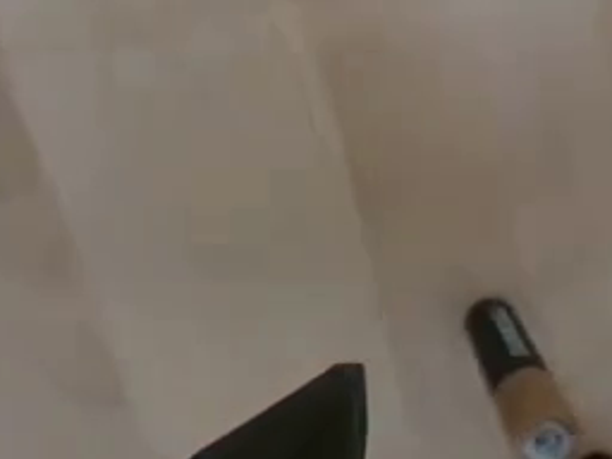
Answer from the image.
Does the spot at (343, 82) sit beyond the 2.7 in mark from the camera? Yes
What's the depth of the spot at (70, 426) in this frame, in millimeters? 144 mm
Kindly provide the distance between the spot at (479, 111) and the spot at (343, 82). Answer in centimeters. 2.2 cm
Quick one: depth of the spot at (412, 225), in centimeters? 13.1 cm
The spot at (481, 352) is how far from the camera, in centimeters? 12.4 cm
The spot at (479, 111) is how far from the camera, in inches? 4.9 in
